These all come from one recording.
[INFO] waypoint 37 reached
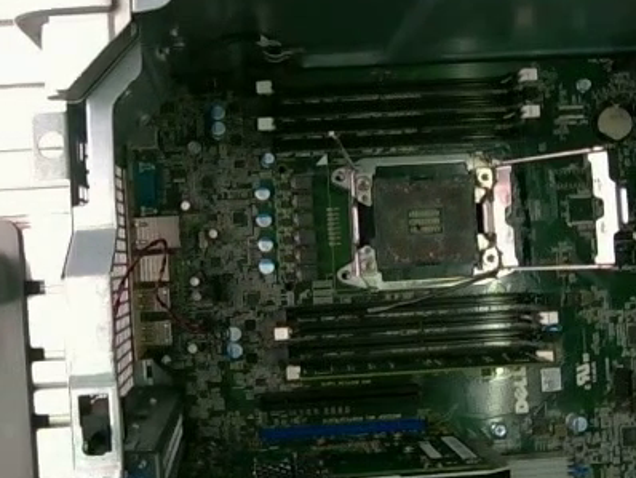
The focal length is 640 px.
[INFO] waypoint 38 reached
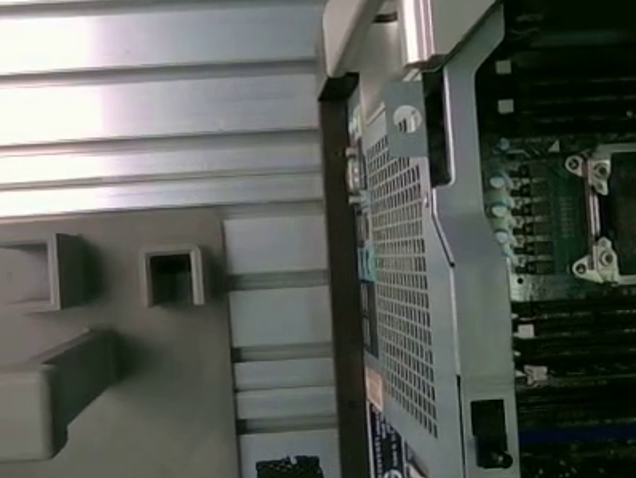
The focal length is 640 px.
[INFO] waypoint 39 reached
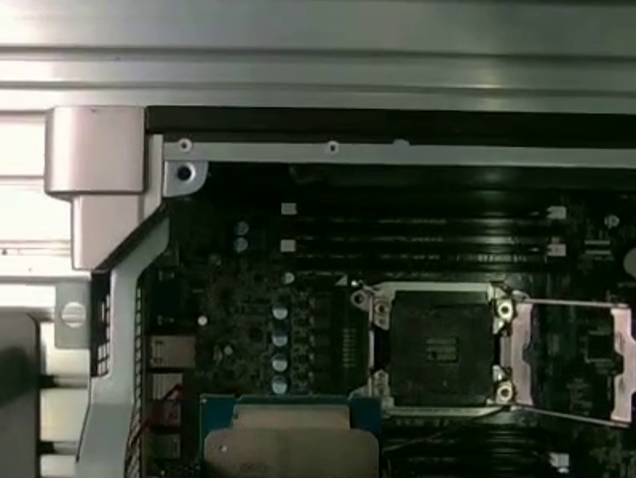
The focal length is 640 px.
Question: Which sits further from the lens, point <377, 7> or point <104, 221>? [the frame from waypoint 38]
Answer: Point <104, 221>

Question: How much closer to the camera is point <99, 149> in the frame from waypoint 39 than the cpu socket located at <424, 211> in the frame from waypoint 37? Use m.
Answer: 0.162 metres

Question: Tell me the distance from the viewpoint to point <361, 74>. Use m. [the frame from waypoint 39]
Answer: 0.392 metres

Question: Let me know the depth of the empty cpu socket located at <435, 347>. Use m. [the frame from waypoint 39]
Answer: 0.367 metres

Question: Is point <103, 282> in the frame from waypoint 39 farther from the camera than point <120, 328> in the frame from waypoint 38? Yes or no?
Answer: No

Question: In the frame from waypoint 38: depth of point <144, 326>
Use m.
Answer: 0.338 metres

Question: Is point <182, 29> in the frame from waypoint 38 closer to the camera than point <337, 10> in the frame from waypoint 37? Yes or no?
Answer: No

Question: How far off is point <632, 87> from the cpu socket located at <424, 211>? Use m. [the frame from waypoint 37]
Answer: 0.144 metres

